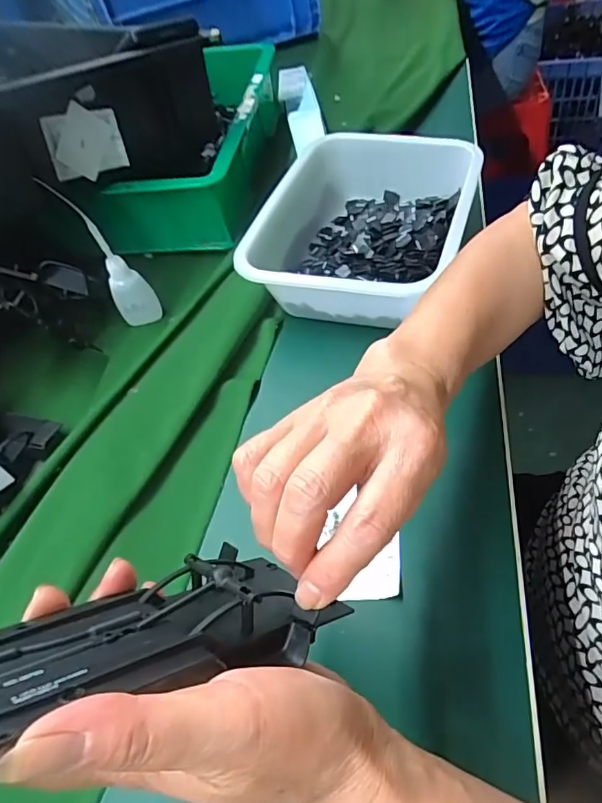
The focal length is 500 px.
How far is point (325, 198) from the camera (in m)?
0.457
